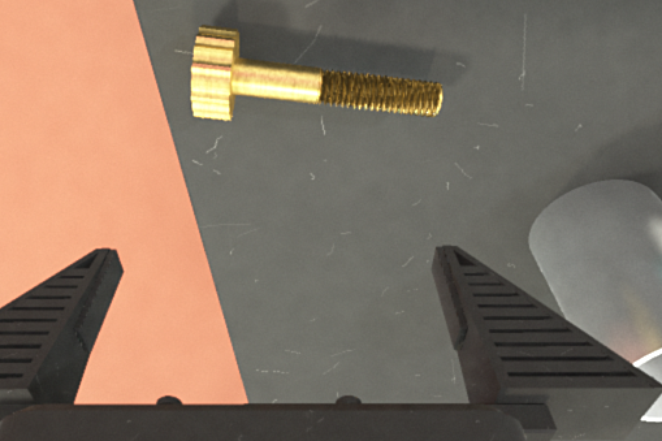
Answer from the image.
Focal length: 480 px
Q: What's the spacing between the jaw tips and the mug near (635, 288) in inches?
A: Right now, the mug near (635, 288) is 6.9 in from the gripper tips.
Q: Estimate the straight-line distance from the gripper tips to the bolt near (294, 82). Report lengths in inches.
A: The Euclidean distance from the gripper fingertips to the bolt near (294, 82) is 3.4 in.
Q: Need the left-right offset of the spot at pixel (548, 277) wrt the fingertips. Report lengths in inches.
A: I need to move sideways to line up with the spot at pixel (548, 277), and the move is 5.7 in to the right.
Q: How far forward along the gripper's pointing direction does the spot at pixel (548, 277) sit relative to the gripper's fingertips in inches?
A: Along the tool axis, the spot at pixel (548, 277) sits beyond the tool tip by 3.3 in.
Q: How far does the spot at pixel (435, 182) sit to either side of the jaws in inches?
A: The left-right offset of the spot at pixel (435, 182) with respect to the end effector is 3.2 in to the right.
